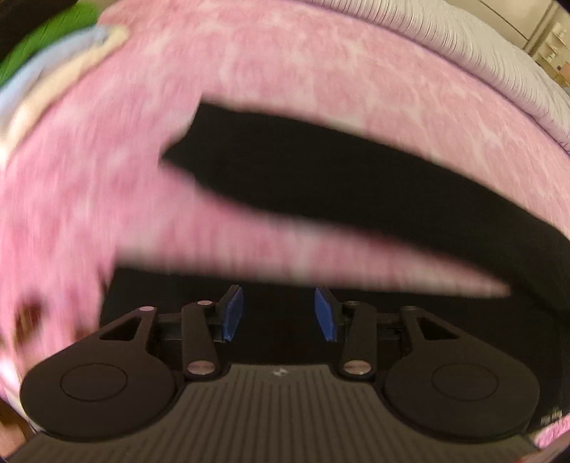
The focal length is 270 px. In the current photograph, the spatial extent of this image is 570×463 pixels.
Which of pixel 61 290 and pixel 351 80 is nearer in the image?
pixel 61 290

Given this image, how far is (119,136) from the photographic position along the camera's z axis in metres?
0.234

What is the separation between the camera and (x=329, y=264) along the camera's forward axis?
23.2cm

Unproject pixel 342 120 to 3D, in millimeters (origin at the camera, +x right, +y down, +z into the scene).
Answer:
(71, -138, 301)

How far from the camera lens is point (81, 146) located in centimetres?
21.4

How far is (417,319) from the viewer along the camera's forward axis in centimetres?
8.6

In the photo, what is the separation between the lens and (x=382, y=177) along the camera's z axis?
276 millimetres

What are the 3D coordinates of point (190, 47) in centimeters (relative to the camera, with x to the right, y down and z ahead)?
(-13.9, -28.0, 31.1)

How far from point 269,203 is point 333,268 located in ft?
0.271

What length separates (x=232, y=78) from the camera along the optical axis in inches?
11.90

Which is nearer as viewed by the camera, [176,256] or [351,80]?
[176,256]

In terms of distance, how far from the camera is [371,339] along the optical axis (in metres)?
0.076

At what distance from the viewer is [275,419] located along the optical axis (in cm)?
4.6

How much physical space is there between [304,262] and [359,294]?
5.8cm

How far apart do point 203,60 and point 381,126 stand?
0.262 metres

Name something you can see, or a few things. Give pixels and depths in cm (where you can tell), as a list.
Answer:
- black garment [338, 185]: 26.3 cm
- pink rose-patterned blanket [249, 64]: 32.0 cm
- white ribbed bedspread [499, 71]

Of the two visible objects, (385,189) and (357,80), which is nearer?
(385,189)

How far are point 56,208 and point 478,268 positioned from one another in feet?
1.552
